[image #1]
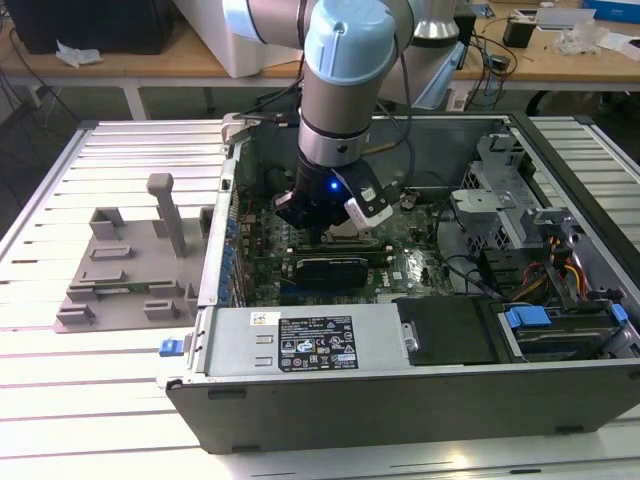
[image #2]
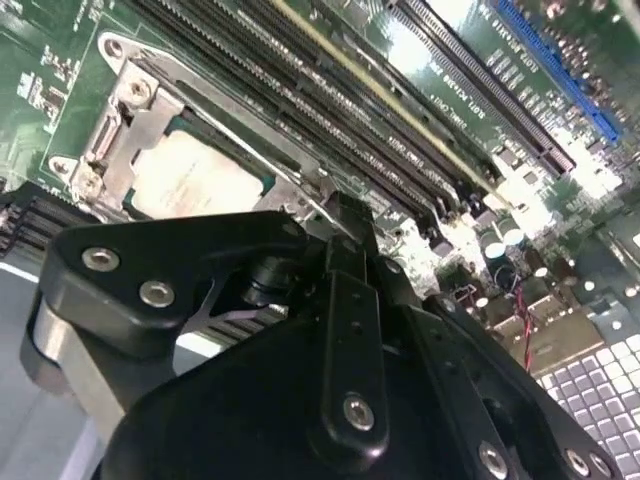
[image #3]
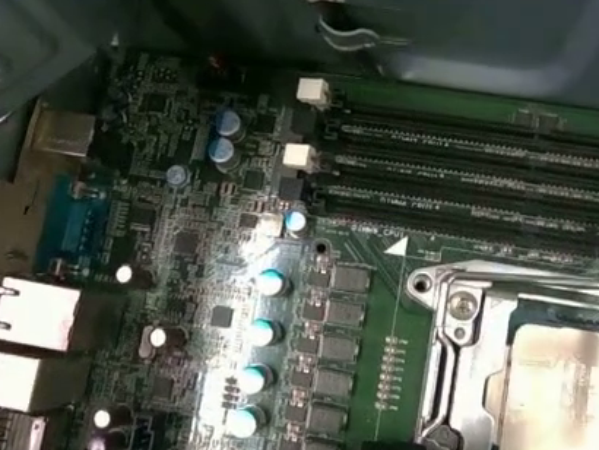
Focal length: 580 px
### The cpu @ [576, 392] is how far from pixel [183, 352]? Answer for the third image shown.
About 11.8 centimetres.

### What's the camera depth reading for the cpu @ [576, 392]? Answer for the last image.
About 15.5 centimetres.

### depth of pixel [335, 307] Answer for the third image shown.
About 17.2 centimetres.

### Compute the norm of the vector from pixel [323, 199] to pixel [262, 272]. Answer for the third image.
About 2.9 centimetres.

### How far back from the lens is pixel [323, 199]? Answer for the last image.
About 17.0 centimetres.

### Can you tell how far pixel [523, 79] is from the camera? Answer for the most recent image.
About 17.6 centimetres.

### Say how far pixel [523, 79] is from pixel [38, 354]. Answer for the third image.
About 16.2 centimetres.

